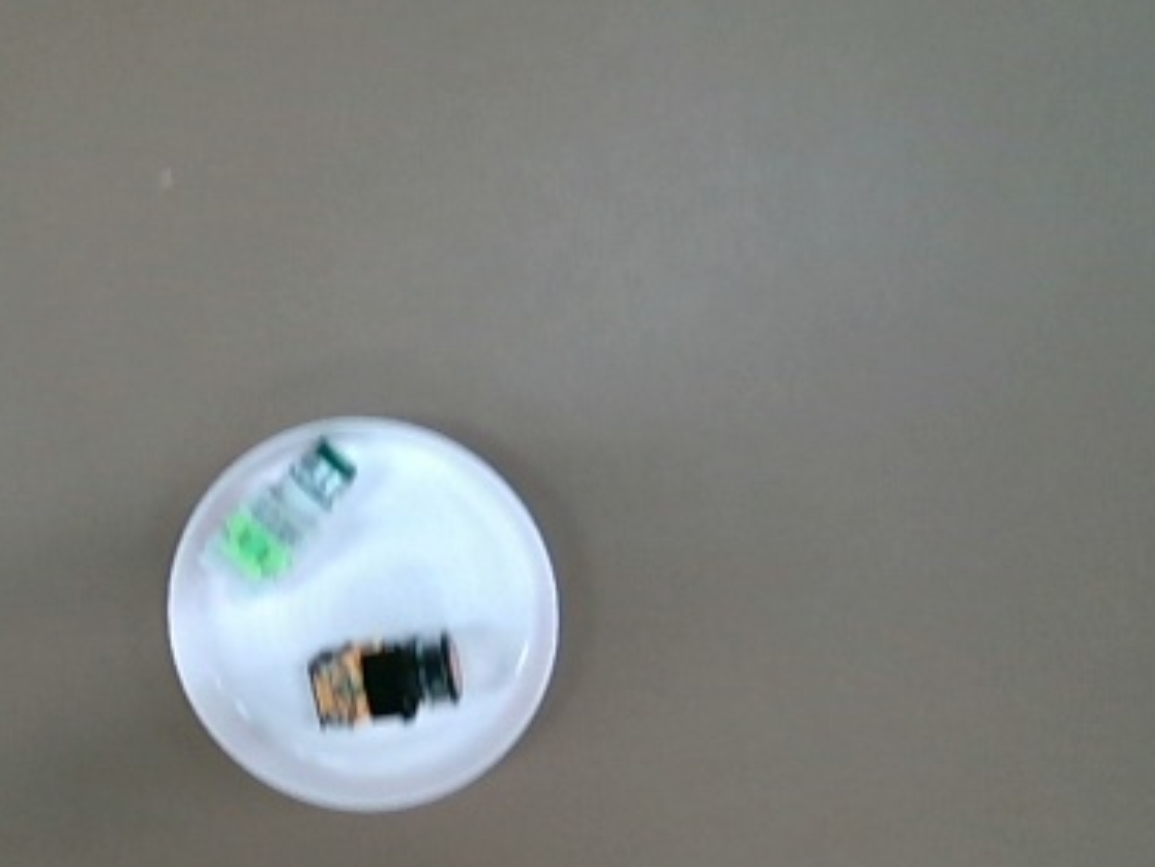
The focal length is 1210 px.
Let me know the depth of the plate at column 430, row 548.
Estimated at 57.4cm.

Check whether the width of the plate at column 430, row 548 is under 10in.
Yes.

